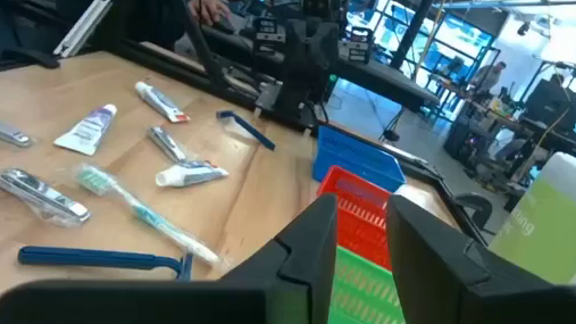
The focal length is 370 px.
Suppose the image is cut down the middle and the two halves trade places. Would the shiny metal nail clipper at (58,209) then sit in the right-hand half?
Yes
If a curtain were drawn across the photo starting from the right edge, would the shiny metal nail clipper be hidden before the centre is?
No
